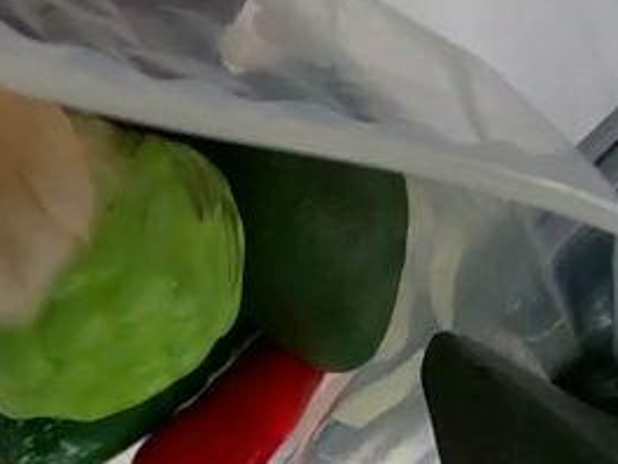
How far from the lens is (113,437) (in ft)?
0.785

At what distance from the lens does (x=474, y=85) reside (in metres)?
0.474

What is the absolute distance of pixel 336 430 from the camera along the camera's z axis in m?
0.463

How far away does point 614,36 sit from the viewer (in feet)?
1.801

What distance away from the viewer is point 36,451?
0.750 feet

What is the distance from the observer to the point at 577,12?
20.58 inches

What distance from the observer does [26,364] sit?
0.185m

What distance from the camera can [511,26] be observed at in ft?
1.609
